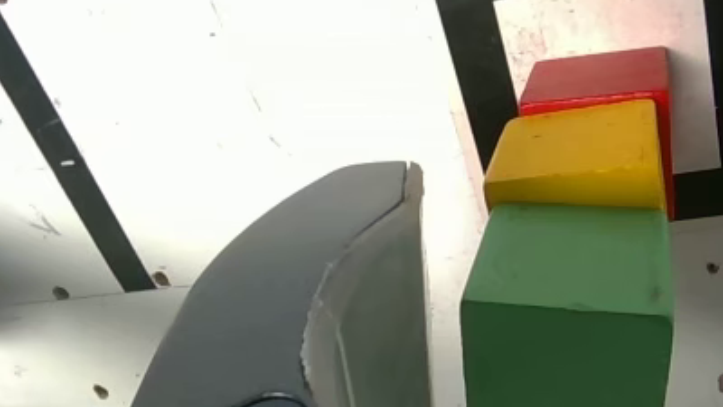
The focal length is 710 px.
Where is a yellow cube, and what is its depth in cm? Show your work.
Position in the image: (593, 154)
Opposite edges: (494, 154), (660, 154)
Span in the image = 660 - 494 = 166 px
Physical span ≈ 4.0 cm
Depth = focal length × physical span / span in the image = 710 × 4.0 / 166 = 17.1 cm
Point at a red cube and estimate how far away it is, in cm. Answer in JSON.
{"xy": [593, 80], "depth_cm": 20.2}
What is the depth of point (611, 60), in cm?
21.4
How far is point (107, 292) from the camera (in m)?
0.34
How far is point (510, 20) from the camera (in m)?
0.23
